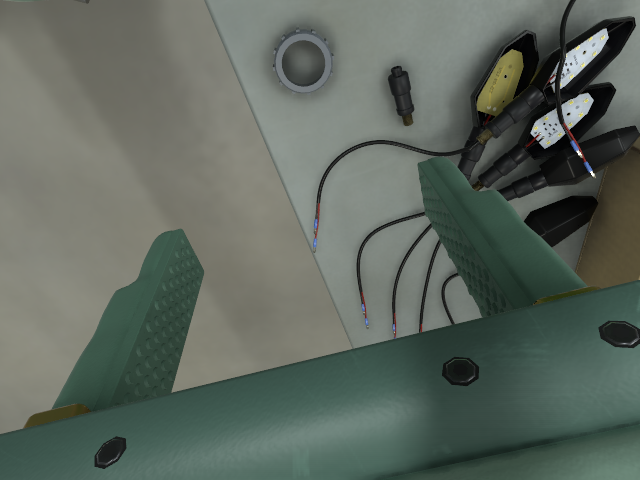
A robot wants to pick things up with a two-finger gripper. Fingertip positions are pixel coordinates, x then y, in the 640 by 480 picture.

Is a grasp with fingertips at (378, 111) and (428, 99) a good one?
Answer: Yes

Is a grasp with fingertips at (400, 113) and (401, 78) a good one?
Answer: No

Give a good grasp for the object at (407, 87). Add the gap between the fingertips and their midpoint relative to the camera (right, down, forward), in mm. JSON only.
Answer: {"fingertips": [[379, 102], [421, 89]], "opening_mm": 41, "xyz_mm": [76, -136, 412]}

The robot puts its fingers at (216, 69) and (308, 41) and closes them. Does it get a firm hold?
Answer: No

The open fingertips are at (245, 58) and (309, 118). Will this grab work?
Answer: No

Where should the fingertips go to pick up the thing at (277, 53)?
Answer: [[262, 66], [344, 54]]

